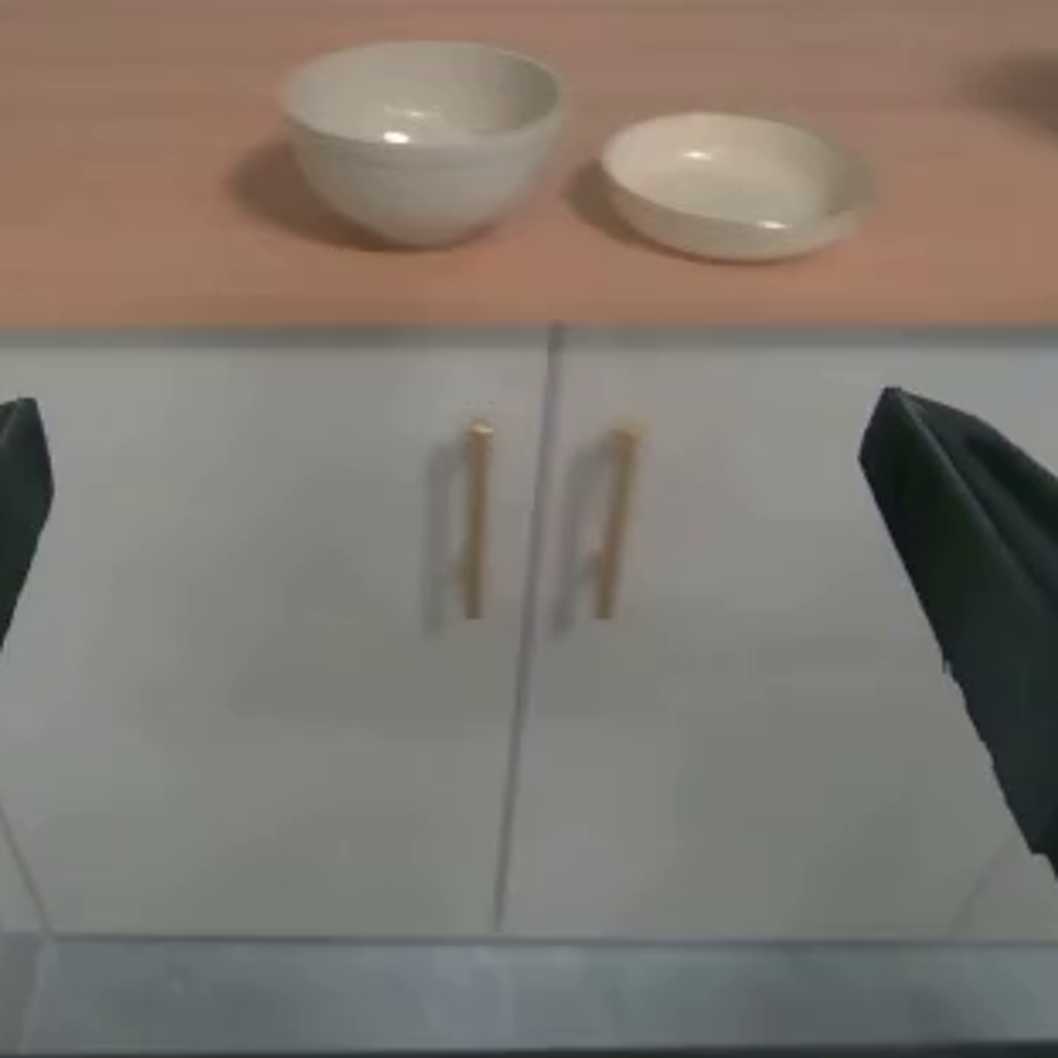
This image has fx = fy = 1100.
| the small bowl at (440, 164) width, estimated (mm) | 118 |
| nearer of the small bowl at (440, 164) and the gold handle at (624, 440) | small bowl |
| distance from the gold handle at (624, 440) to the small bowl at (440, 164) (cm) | 17.6 |
